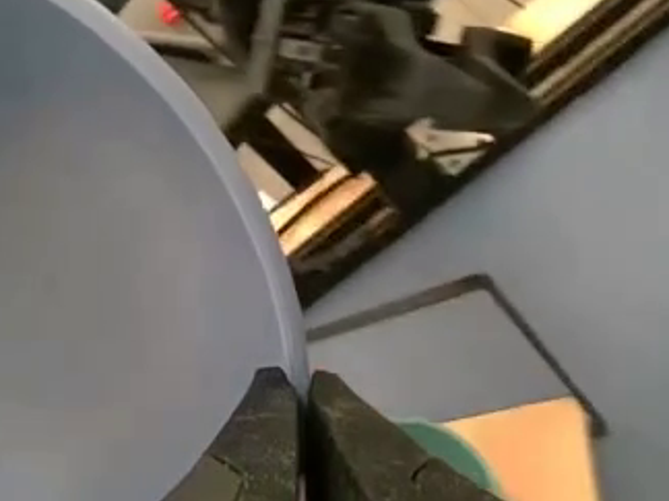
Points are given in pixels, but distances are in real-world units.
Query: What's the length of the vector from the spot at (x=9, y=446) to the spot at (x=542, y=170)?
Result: 62.0 cm
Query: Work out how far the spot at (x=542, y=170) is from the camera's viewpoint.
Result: 68.9 cm
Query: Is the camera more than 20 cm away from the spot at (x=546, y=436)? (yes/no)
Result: yes
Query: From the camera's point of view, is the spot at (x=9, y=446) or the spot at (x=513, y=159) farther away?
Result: the spot at (x=513, y=159)
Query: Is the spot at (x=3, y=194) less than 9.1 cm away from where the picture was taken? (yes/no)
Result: no
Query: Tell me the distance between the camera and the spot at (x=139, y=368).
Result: 14.2 cm
